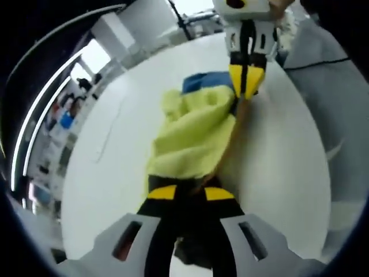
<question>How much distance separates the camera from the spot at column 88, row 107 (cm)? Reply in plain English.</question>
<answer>168.0 cm.</answer>
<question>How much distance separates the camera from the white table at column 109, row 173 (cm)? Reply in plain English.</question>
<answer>27.3 cm.</answer>
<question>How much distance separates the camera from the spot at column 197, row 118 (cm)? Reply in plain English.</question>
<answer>16.6 cm.</answer>
